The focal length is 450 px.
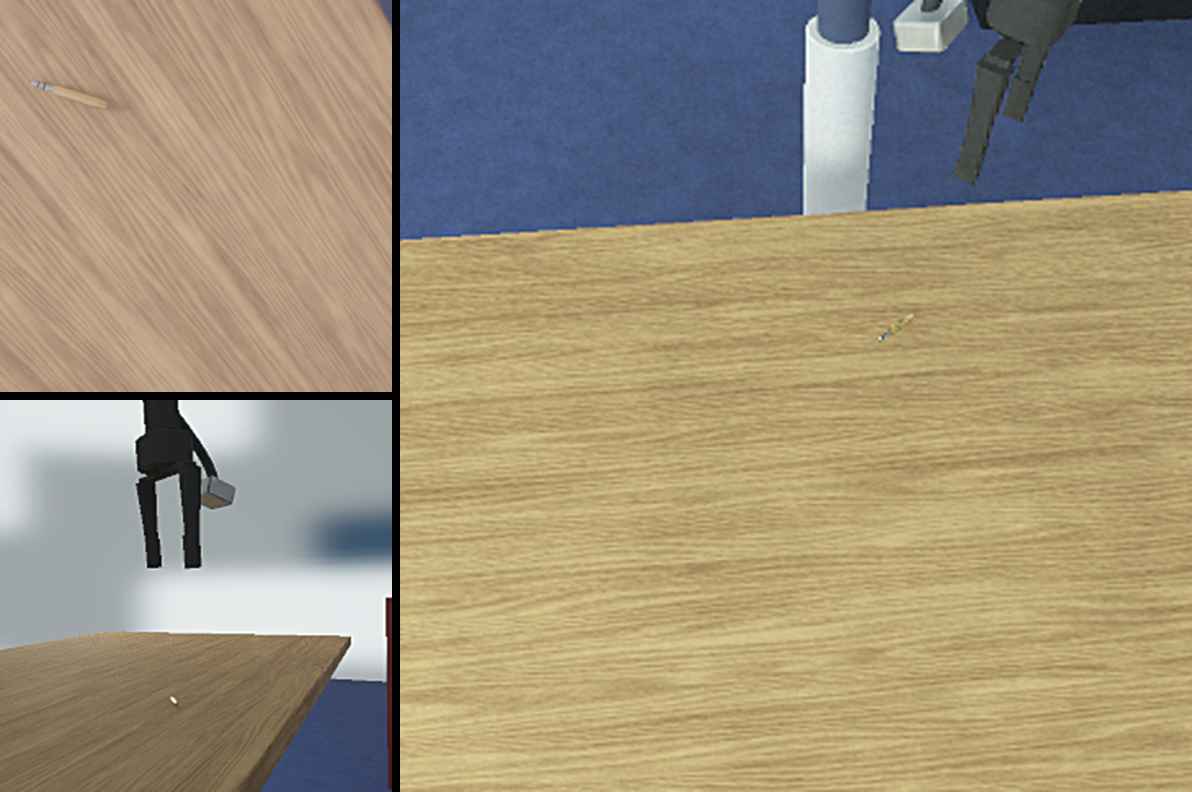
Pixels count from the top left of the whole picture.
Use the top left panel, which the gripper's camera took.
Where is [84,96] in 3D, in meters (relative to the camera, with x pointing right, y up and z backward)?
(-0.063, 0.057, -0.254)

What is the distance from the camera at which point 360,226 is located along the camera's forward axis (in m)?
0.291

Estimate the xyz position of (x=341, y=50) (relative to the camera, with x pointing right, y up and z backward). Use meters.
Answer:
(0.081, 0.082, -0.257)

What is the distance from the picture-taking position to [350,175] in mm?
280

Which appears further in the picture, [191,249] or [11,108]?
[191,249]

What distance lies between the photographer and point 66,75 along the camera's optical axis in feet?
0.841

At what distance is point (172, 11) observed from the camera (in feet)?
0.812

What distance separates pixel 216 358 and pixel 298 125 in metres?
0.171

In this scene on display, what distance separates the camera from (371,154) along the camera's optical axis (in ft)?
0.906

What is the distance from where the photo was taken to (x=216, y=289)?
302 millimetres

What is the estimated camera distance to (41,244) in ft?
0.947

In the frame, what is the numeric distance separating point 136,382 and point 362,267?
0.177m

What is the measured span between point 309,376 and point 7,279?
0.221 meters

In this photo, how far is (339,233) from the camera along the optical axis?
11.49 inches

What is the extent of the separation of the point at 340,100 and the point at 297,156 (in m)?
0.039

